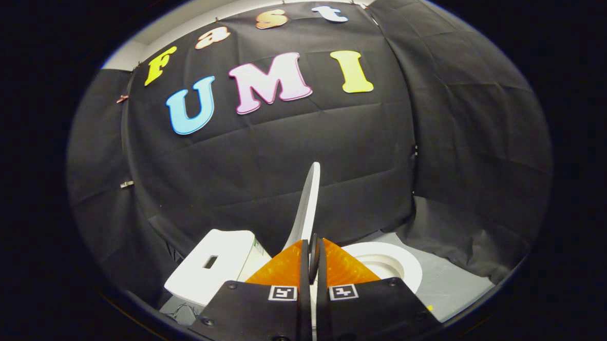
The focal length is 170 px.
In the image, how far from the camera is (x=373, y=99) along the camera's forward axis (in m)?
0.74

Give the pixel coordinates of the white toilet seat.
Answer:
(395, 264)

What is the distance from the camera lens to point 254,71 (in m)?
0.65

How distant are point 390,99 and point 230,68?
0.89 metres

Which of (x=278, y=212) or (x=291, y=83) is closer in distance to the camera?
(x=291, y=83)

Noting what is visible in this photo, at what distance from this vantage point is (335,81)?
701 mm

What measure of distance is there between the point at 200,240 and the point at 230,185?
64.2 cm

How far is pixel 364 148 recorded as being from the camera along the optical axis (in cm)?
83.0

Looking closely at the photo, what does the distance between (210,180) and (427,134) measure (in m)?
1.27

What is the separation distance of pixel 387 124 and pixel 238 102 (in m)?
0.79

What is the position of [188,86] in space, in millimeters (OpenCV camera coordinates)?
(-653, -533, 620)

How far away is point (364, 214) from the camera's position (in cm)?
97.7

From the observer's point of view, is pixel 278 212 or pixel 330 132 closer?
pixel 330 132

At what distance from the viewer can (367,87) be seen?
0.72 metres

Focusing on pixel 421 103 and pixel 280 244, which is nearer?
pixel 421 103

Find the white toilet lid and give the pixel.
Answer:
(308,203)

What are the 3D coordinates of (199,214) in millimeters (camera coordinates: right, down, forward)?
(-669, 316, 868)

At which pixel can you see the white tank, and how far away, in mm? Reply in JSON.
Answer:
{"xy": [213, 267], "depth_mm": 338}

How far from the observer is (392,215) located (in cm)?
101.7

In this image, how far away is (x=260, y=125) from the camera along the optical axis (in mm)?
741
